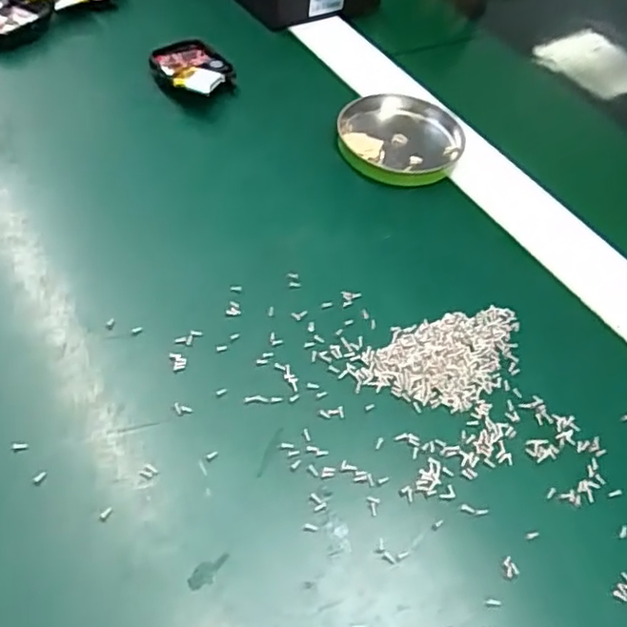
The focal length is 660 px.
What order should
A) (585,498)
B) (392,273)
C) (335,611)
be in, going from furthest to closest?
(392,273)
(585,498)
(335,611)

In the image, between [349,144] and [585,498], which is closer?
[585,498]

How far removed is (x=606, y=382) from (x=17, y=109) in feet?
1.035

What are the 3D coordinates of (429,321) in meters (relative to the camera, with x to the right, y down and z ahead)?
(0.048, 0.003, 0.276)

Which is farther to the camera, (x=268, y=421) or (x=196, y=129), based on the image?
(x=196, y=129)

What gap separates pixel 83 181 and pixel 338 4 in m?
0.216

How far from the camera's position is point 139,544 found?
21.2cm

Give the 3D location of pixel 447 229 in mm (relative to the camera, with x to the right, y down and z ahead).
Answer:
(64, -41, 317)

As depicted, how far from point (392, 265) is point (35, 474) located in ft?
0.551

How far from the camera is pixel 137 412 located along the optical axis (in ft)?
0.792

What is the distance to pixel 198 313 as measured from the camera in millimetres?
268

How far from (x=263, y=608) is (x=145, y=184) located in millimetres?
212

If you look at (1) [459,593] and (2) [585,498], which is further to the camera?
(2) [585,498]

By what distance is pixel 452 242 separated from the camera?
0.310 m

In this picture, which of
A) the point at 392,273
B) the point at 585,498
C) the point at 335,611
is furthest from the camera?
the point at 392,273

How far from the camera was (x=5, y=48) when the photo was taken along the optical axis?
1.207 feet

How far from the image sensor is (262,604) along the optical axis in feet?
0.671

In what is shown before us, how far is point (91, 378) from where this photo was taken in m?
0.248

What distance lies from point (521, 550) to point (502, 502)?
17 millimetres

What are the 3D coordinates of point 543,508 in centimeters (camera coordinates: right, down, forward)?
(8.1, 6.9, 23.2)

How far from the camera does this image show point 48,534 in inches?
8.32

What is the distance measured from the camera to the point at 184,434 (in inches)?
9.34

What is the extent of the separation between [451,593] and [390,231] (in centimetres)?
16.6
